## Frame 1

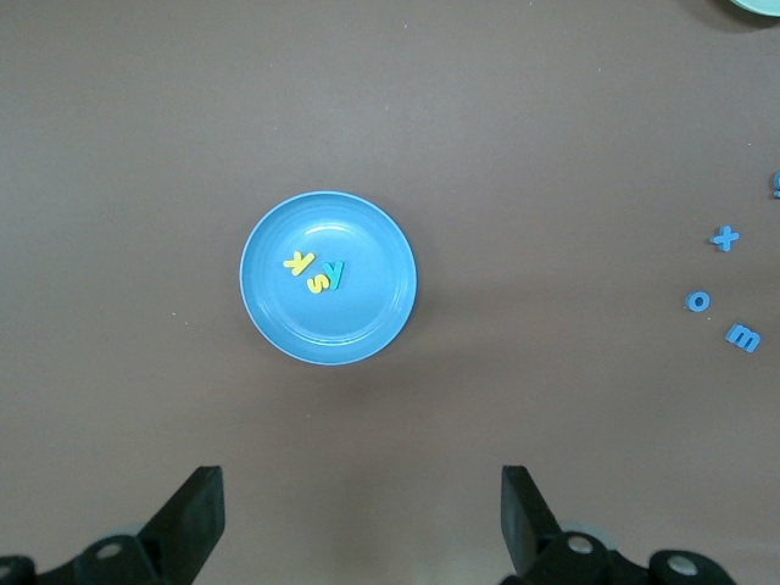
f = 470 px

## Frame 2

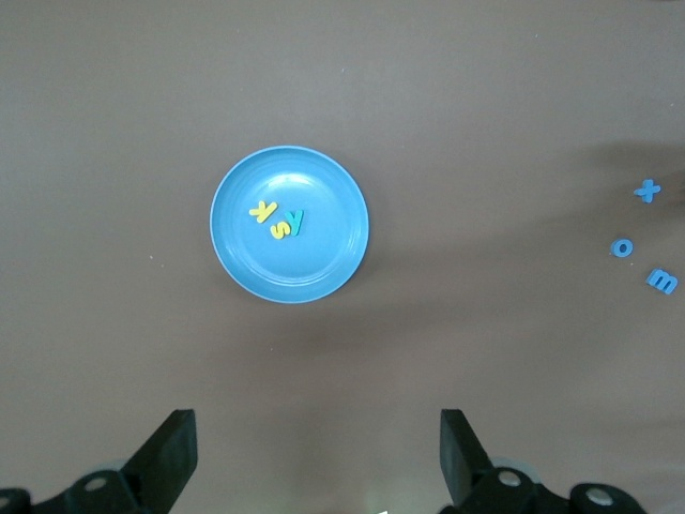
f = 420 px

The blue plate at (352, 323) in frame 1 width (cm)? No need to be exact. ~20 centimetres
